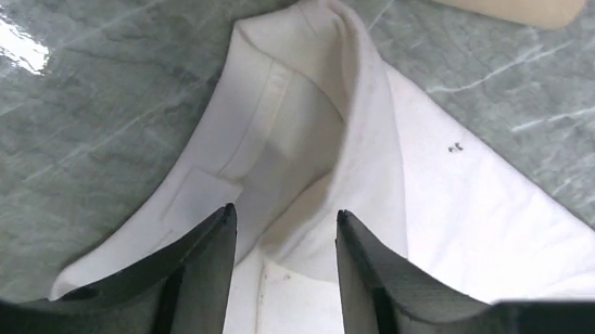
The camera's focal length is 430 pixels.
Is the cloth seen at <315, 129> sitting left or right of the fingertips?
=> To bring the tool in line with the cloth seen at <315, 129>, nudge it right.
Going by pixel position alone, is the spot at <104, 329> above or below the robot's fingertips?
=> In the photo, the spot at <104, 329> is below the robot's fingertips.
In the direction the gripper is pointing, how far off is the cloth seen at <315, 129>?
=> Counting only the direction the gripper points, the cloth seen at <315, 129> is ahead of the jaw tips by 6.1 cm.
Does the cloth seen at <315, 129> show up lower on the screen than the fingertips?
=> No.
